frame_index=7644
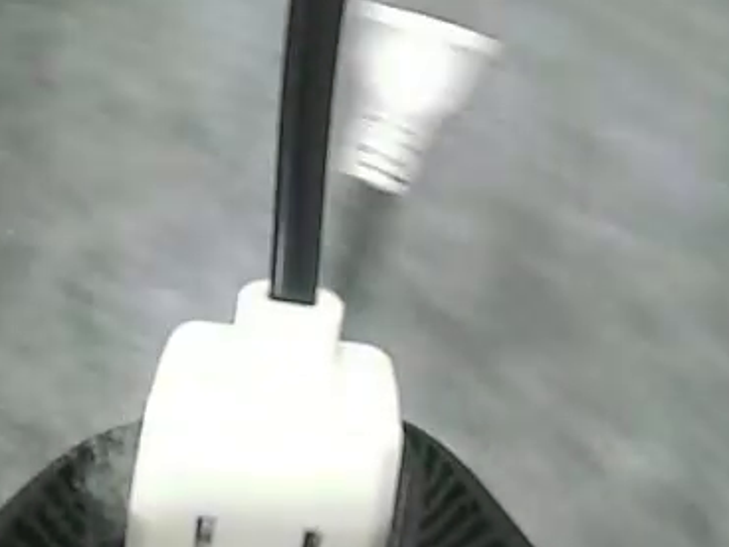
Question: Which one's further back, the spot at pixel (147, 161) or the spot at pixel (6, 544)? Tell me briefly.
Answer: The spot at pixel (147, 161), by depth.

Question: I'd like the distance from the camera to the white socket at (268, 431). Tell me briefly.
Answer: I'd estimate 110 millimeters.

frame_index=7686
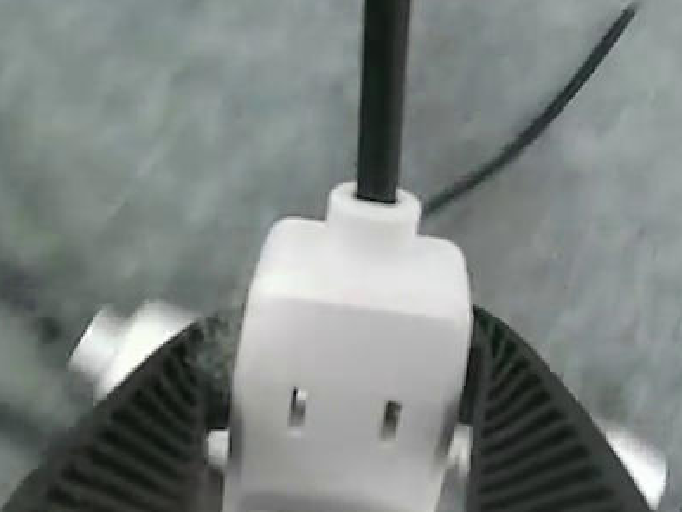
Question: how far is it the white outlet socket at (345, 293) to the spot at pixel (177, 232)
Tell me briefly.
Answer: Close to 104 millimeters.

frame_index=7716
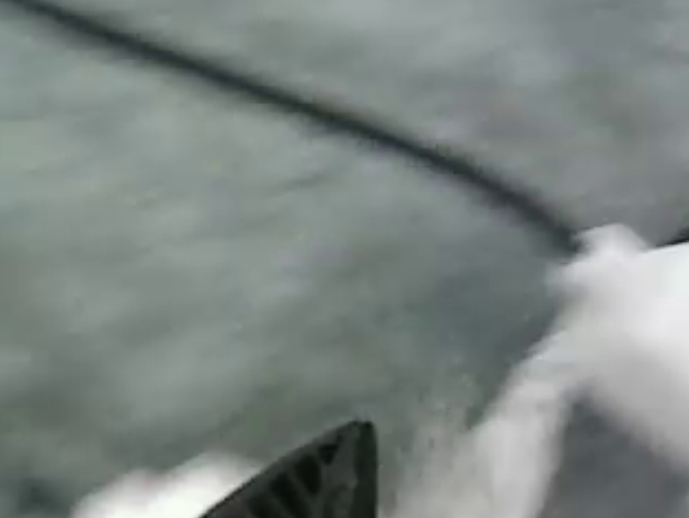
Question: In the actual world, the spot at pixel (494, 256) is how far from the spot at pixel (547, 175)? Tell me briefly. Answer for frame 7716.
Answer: About 19 millimeters apart.

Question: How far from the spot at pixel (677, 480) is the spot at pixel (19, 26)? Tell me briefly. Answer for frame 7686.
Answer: ~244 millimeters

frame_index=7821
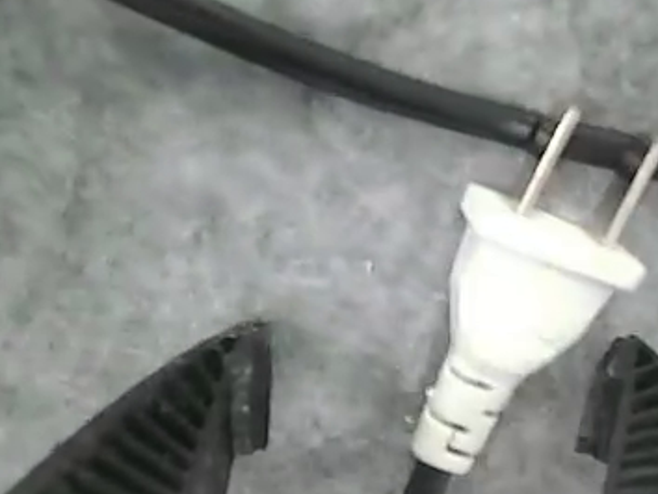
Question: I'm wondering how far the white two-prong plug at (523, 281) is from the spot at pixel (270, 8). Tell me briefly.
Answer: Estimated: 48 millimeters.

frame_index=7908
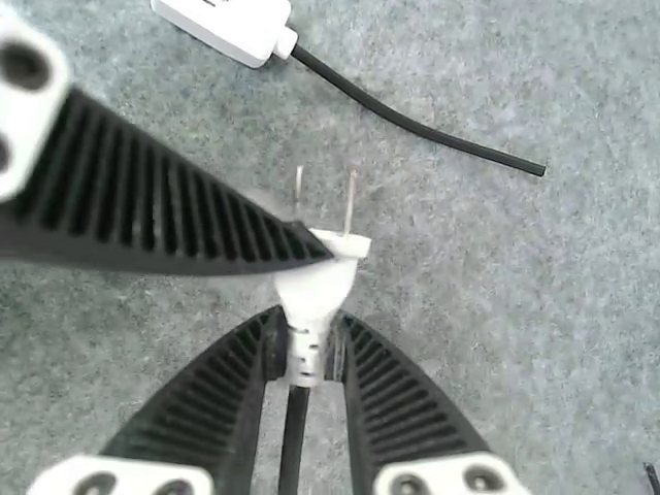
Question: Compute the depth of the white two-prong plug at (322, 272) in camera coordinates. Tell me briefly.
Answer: Its depth is about 122 millimeters.

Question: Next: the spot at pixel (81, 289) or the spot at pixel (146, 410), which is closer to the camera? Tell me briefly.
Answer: The spot at pixel (146, 410) is closer to the camera.

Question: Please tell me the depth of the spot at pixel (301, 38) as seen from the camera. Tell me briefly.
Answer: I'd say 209 millimeters.

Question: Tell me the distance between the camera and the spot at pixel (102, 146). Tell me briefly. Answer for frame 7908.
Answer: Close to 73 millimeters.

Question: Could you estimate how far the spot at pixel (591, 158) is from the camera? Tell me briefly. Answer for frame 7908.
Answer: The depth is 249 millimeters.

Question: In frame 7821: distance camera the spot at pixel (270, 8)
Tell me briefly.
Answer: Approximately 105 millimeters.

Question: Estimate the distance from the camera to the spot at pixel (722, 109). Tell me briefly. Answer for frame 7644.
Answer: Depth: 223 millimeters.

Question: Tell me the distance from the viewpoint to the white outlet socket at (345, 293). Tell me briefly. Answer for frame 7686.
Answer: Roughly 108 millimeters.

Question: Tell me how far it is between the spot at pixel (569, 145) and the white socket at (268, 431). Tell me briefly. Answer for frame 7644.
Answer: I get 136 millimeters.

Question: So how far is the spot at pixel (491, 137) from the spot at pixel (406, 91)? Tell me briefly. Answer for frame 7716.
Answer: Looks like 18 millimeters.

